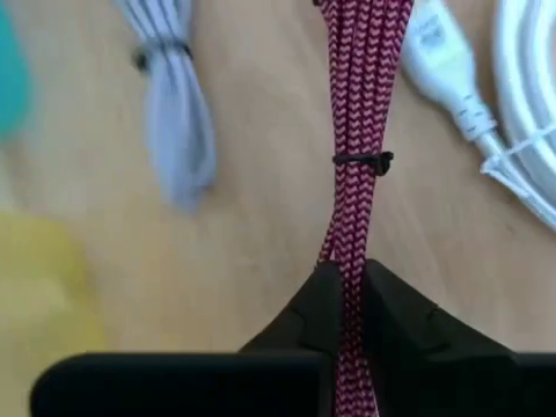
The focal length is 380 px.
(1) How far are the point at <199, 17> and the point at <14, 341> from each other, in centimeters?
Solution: 15.8 cm.
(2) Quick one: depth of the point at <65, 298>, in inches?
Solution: 6.5 in.
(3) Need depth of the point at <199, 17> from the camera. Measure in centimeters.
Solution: 15.1 cm.
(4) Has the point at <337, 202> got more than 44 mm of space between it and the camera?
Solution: Yep.
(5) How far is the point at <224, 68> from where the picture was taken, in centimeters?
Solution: 14.9 cm.
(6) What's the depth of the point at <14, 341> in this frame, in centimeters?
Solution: 17.1 cm.
